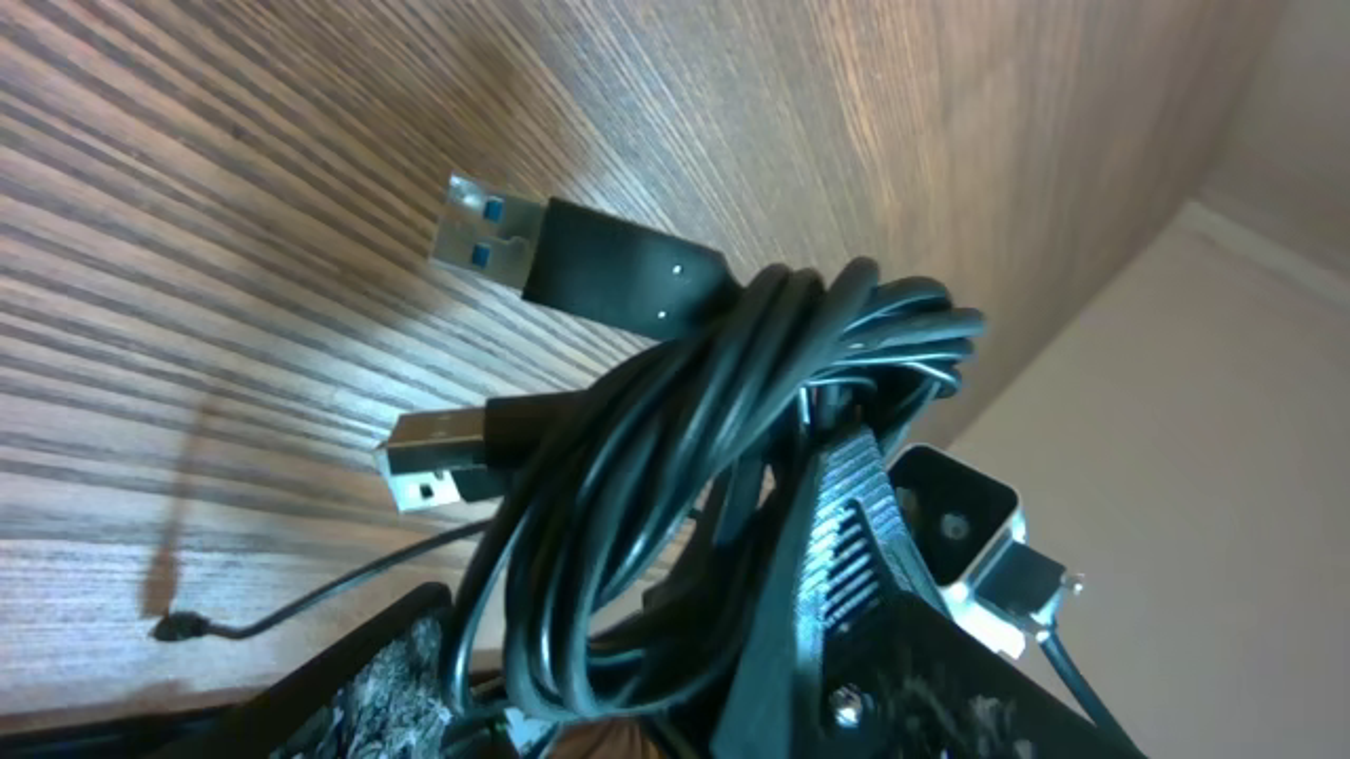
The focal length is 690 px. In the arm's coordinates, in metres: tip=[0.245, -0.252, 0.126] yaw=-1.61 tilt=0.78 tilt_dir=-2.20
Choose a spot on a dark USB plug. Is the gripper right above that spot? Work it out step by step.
Dark USB plug: pixel (598, 266)
Spot straight below the gripper: (514, 430)
Error right in the image ~ 0.019 m
Error up in the image ~ 0.027 m
Image right, in the arm's axes = (cos(yaw), sin(yaw)) = (cos(-1.61), sin(-1.61)) = (-0.039, -0.999)
Image up, in the arm's axes = (-sin(yaw), cos(yaw)) = (0.999, -0.039)
Move = error right * image right + error up * image up = 0.019 * (-0.039, -0.999) + 0.027 * (0.999, -0.039) = (0.026, -0.020) m
New position = tip + move = (0.245, -0.252) + (0.026, -0.020) = (0.271, -0.272) m
Distance to move = sqrt(0.026**2 + (-0.020)**2) = 0.033 m
Lined up (within 0.02 m)? 0.033 >= 0.02, so no
